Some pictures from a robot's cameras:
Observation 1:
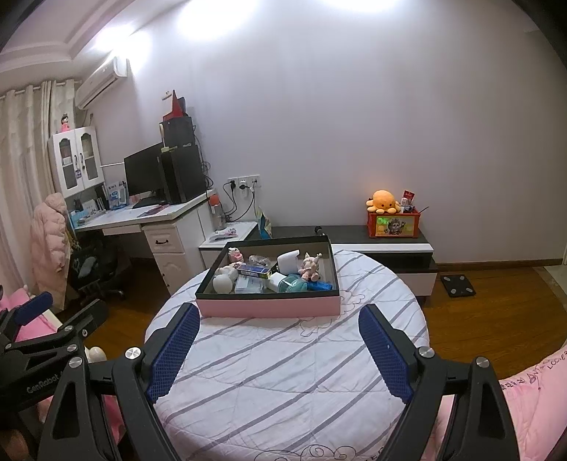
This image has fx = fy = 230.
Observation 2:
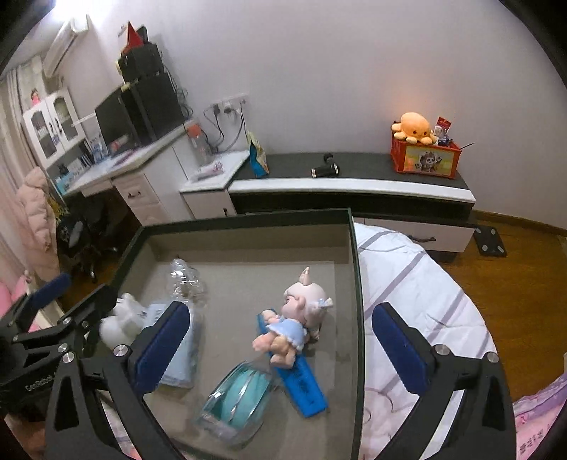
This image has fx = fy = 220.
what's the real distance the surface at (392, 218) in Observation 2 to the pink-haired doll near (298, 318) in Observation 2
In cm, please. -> Best guess: 86.1 centimeters.
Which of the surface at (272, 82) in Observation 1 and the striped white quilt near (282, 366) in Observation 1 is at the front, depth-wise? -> Looks like the striped white quilt near (282, 366) in Observation 1.
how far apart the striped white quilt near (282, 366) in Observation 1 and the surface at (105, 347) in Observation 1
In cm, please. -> Roughly 160.8 centimeters.
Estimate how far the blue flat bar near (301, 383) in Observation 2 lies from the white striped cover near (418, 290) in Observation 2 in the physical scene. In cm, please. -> 14.6 centimeters
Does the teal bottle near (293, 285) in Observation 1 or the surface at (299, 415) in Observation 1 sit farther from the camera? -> The more distant is the teal bottle near (293, 285) in Observation 1.
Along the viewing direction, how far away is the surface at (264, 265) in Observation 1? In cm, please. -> 56.6 centimeters.
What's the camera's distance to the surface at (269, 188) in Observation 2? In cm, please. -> Looks like 94.2 centimeters.
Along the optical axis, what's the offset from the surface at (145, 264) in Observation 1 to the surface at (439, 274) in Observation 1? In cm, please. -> I'd say -77.1 centimeters.
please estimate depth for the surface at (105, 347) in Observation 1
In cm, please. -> Roughly 108.0 centimeters from the viewpoint.
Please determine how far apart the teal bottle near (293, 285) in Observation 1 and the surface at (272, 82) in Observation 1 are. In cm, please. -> I get 139.3 centimeters.
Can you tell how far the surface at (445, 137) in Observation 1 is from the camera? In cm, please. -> Its depth is about 114.6 centimeters.
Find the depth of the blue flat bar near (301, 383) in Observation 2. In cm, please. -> Close to 14.6 centimeters.
